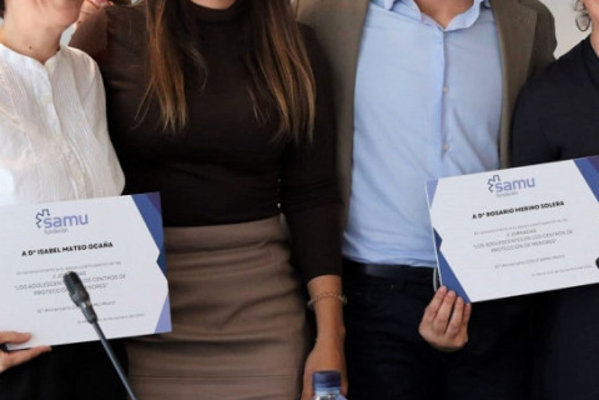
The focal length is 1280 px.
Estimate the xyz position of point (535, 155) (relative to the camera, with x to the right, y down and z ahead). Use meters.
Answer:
(0.55, -0.10, 2.94)

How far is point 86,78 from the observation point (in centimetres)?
265

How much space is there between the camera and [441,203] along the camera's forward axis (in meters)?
2.72

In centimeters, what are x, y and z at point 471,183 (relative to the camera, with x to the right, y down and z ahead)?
(37, -4, 271)

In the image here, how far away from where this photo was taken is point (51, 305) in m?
2.33

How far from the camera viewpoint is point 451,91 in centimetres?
304

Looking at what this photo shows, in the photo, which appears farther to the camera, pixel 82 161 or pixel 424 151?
pixel 424 151

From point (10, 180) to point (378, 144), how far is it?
0.98 meters

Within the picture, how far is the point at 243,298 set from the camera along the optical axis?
2.79 metres

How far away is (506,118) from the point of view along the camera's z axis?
3.04 metres

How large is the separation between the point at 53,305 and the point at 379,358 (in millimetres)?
897

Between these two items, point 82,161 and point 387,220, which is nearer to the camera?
point 82,161

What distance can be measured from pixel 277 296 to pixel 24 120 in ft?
2.36

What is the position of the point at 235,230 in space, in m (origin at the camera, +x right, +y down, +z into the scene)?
(-0.14, 0.07, 2.77)

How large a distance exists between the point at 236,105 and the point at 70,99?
37 cm

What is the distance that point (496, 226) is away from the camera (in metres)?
2.70

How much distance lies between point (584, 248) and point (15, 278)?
3.86 ft

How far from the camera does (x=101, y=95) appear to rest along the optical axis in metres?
2.68

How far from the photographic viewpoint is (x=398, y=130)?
3027mm

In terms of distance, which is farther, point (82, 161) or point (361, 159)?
point (361, 159)

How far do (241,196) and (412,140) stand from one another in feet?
1.58
